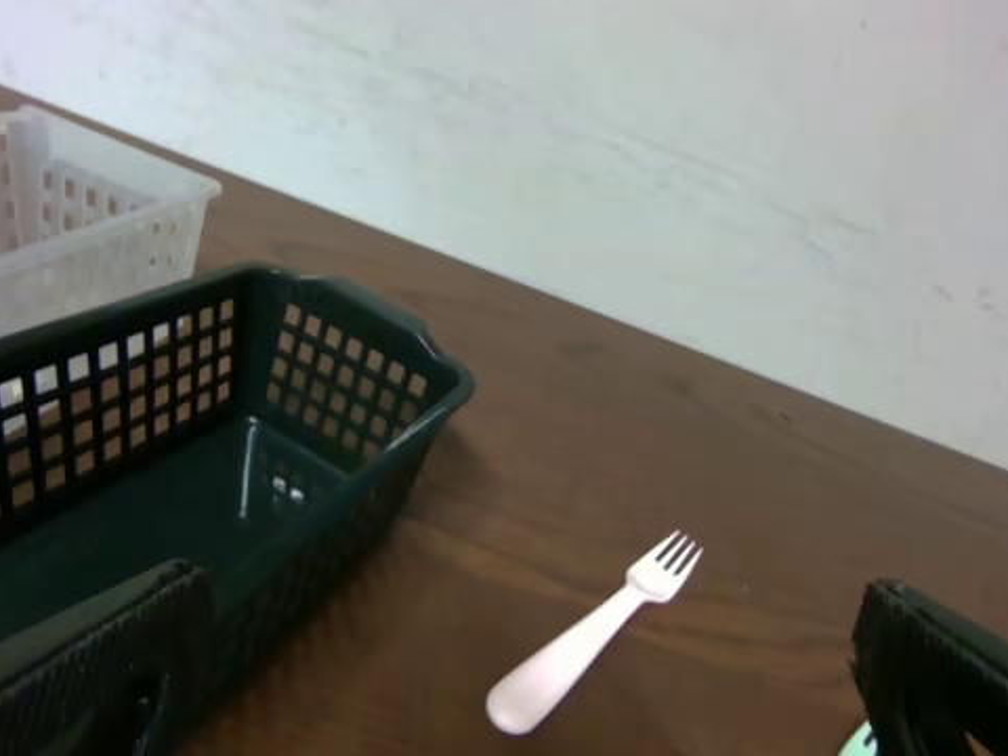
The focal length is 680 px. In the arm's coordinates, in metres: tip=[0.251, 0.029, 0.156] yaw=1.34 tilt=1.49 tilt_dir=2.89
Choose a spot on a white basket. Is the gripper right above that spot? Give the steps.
White basket: pixel (34, 211)
Where the gripper would land: below the picture
Offset right in the picture ≈ -0.266 m
Offset up in the picture ≈ 0.311 m
Picture right, in the arm's axes = (cos(yaw), sin(yaw)) = (cos(1.34), sin(1.34)) = (0.229, 0.973)
Picture up, in the arm's axes = (-sin(yaw), cos(yaw)) = (-0.973, 0.229)
Move = offset right · picture right + offset up · picture up = -0.266 · (0.229, 0.973) + 0.311 · (-0.973, 0.229) = (-0.364, -0.188) m
Target = tip + move = (0.251, 0.029) + (-0.364, -0.188) = (-0.113, -0.159) m
Distance to move = √((-0.364)² + (-0.188)²) = 0.410 m
Lined up (within 0.02 m)? 0.410 ≥ 0.02, so no
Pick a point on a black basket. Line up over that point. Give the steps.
Black basket: pixel (179, 421)
Where the gripper would land: below the picture
Offset right in the picture ≈ -0.136 m
Offset up in the picture ≈ 0.205 m
Picture right, in the arm's axes = (cos(yaw), sin(yaw)) = (cos(1.34), sin(1.34)) = (0.229, 0.973)
Picture up, in the arm's axes = (-sin(yaw), cos(yaw)) = (-0.973, 0.229)
Move = offset right · picture right + offset up · picture up = -0.136 · (0.229, 0.973) + 0.205 · (-0.973, 0.229) = (-0.231, -0.085) m
Target = tip + move = (0.251, 0.029) + (-0.231, -0.085) = (0.020, -0.056) m
Distance to move = √((-0.231)² + (-0.085)²) = 0.246 m
Lined up to begin with (within 0.02 m)? 0.246 ≥ 0.02, so no
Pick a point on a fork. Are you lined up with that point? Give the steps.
Fork: pixel (595, 635)
Where the gripper would land: below the picture
Offset right in the picture ≈ 0.078 m
Offset up in the picture ≈ 0.152 m
Picture right, in the arm's axes = (cos(yaw), sin(yaw)) = (cos(1.34), sin(1.34)) = (0.229, 0.973)
Picture up, in the arm's axes = (-sin(yaw), cos(yaw)) = (-0.973, 0.229)
Move = offset right · picture right + offset up · picture up = 0.078 · (0.229, 0.973) + 0.152 · (-0.973, 0.229) = (-0.130, 0.111) m
Target = tip + move = (0.251, 0.029) + (-0.130, 0.111) = (0.121, 0.140) m
Distance to move = √((-0.130)² + 0.111²) = 0.171 m
Lined up (within 0.02 m)? 0.171 ≥ 0.02, so no
